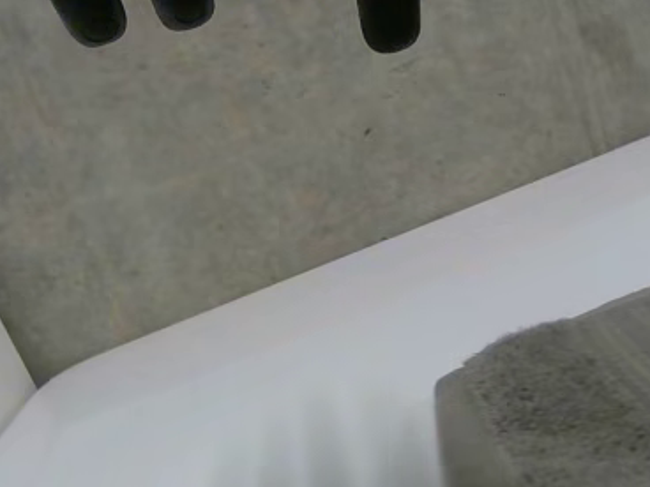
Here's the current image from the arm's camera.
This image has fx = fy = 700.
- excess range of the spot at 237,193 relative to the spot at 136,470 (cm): 22.5
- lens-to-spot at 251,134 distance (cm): 61.6
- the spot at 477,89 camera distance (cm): 62.1
